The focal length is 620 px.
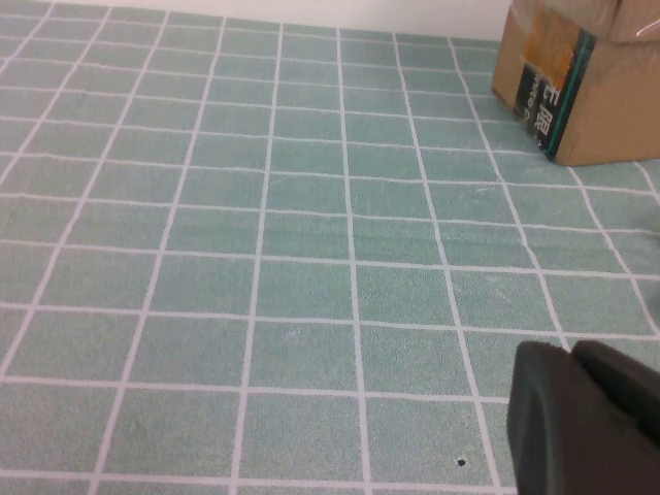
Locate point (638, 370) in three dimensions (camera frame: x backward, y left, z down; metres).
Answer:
(-0.096, -0.048, 0.017)

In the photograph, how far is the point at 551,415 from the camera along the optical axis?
85 mm

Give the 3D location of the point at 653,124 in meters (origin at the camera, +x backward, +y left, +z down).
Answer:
(-0.394, -0.204, -0.086)

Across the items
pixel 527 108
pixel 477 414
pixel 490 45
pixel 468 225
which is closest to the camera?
pixel 477 414

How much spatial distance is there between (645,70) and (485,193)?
0.113 m

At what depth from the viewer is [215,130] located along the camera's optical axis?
0.402m

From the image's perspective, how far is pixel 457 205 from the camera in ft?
1.194

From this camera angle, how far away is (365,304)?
0.298 m

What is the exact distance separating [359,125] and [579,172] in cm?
14.4

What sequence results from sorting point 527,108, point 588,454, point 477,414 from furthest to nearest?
point 527,108 > point 477,414 > point 588,454

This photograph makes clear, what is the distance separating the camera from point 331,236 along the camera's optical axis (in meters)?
0.333

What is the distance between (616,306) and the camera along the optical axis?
31.2 cm

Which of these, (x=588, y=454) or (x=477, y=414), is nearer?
(x=588, y=454)

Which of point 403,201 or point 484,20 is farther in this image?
point 484,20

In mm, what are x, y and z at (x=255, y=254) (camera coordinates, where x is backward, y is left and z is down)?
(-317, 36, -4)

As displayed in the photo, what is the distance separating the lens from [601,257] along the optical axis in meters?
0.340

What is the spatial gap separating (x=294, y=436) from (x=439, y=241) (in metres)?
0.144

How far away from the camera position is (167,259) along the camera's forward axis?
12.15 inches

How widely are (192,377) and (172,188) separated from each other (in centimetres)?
13.4

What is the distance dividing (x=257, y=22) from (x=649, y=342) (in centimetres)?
40.2

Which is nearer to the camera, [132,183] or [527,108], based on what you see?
[132,183]

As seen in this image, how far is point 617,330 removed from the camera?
0.300 metres

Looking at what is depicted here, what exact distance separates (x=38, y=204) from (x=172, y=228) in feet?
0.238
